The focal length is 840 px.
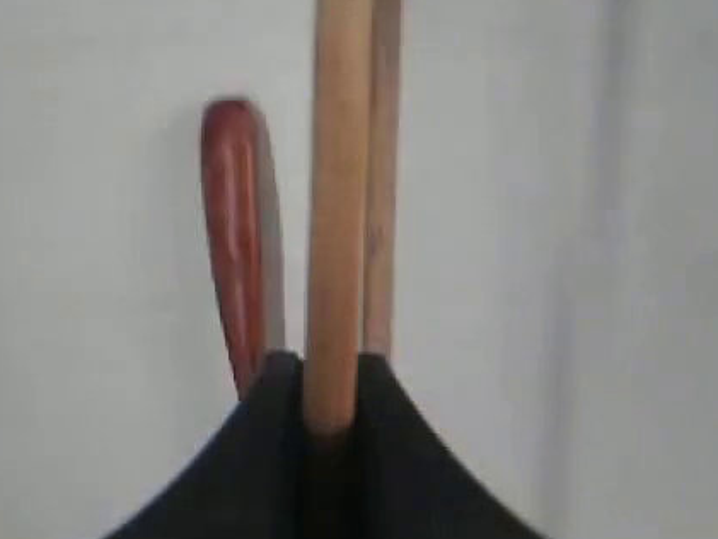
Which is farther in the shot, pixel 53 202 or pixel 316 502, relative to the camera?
pixel 53 202

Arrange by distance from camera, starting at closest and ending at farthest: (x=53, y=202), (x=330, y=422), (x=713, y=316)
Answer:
(x=330, y=422) < (x=713, y=316) < (x=53, y=202)

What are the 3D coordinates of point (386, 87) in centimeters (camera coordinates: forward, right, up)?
(21.0, 0.7, 4.6)

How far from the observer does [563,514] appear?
0.221 meters

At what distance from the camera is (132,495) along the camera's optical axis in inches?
9.75

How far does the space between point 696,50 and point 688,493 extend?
10.5 centimetres

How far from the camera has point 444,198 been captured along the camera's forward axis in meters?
0.213

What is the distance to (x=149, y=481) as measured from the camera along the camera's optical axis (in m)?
0.246

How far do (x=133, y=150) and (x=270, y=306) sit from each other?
0.058 m

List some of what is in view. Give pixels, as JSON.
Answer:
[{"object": "wooden chopstick", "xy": [340, 135]}]

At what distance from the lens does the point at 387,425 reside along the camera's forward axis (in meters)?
0.096

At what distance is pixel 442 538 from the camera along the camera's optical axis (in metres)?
0.074

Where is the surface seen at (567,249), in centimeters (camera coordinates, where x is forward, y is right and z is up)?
(20.9, 5.0, 0.5)

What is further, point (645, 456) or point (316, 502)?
point (645, 456)

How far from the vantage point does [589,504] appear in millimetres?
219

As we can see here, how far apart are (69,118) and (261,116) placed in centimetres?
5.8

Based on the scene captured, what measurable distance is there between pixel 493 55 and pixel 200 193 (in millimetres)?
85

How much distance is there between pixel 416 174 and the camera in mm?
213
